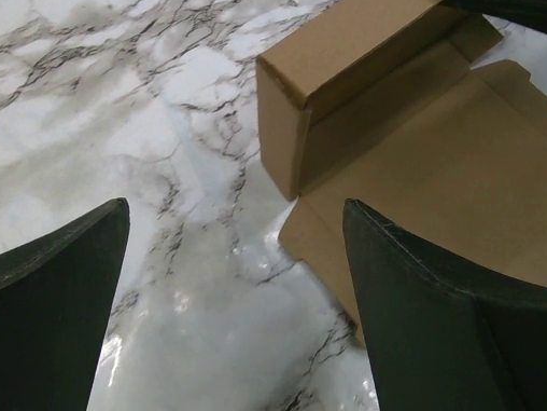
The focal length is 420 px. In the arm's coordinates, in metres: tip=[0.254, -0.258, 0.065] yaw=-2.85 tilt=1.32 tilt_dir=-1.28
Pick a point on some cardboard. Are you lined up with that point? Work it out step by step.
Cardboard: pixel (377, 114)
Spot straight below the gripper: (235, 245)
Gap right in the image ~ 0.073 m
Gap up in the image ~ 0.068 m
Image right, in the arm's axes = (cos(yaw), sin(yaw)) = (cos(-2.85), sin(-2.85)) = (-0.958, -0.287)
Image up, in the arm's axes = (-sin(yaw), cos(yaw)) = (0.287, -0.958)
Move = gap right * image right + gap up * image up = 0.073 * (-0.958, -0.287) + 0.068 * (0.287, -0.958) = (-0.050, -0.086) m
Target = tip + move = (0.254, -0.258) + (-0.050, -0.086) = (0.204, -0.344) m
Distance to move = sqrt((-0.050)**2 + (-0.086)**2) = 0.099 m
Lined up (within 0.02 m)? 0.099 >= 0.02, so no
